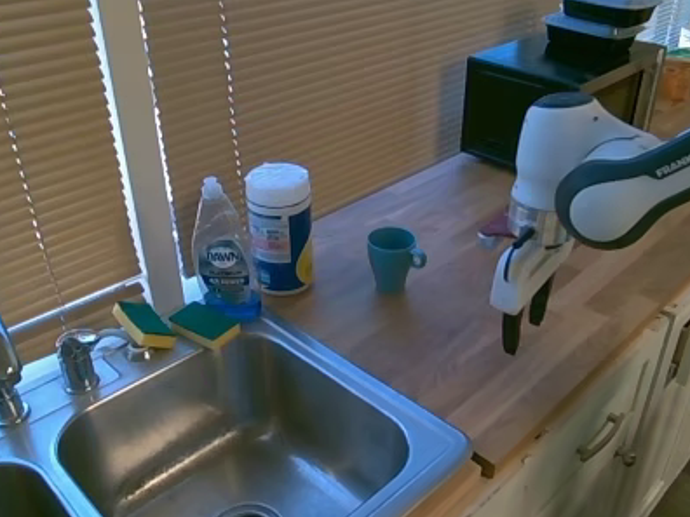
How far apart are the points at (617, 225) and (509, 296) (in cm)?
18.0
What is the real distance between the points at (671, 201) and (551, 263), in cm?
25.3
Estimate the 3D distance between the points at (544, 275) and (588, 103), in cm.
23.8
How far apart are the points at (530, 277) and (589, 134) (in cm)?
18.9
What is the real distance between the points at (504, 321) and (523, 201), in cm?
17.1
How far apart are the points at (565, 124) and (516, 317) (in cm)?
26.2
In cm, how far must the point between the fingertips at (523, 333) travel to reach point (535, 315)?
4.0
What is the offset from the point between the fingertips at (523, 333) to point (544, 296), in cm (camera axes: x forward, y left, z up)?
0.1, -3.0, 5.2
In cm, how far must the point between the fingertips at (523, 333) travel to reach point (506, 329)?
6.6
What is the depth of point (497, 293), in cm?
87.3
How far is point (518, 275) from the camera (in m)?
0.850
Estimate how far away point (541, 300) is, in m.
1.005
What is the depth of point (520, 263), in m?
0.849
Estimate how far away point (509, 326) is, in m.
0.937
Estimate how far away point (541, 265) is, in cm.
90.4
